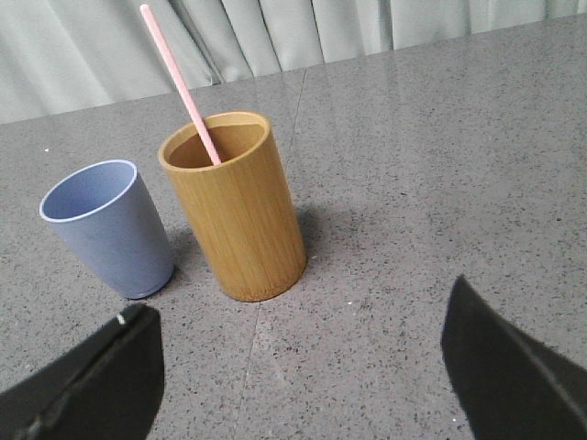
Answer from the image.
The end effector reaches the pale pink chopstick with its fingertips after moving 98 mm left, 73 mm up and 243 mm forward.
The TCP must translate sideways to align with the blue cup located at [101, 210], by 143 mm left.
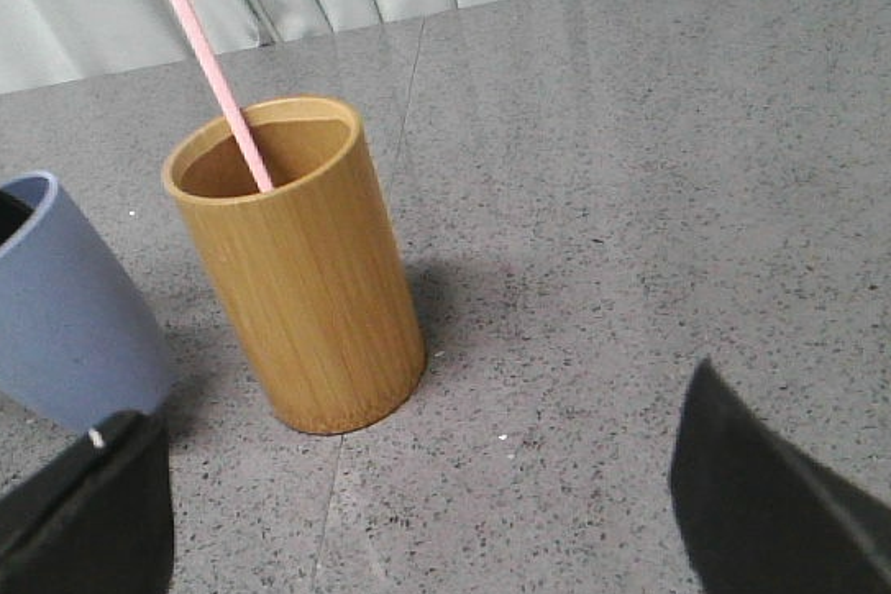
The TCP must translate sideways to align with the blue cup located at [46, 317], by 146 mm left.
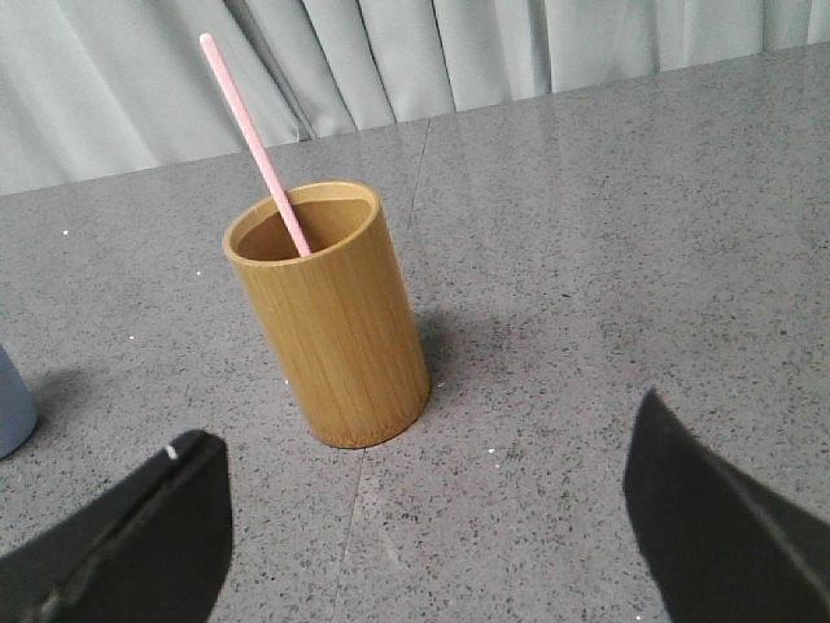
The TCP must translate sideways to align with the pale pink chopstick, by 106 mm left.
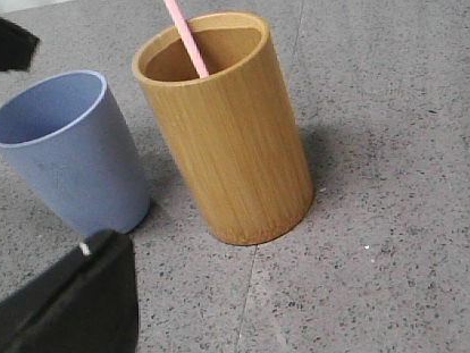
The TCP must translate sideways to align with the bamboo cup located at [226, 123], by 42 mm left.
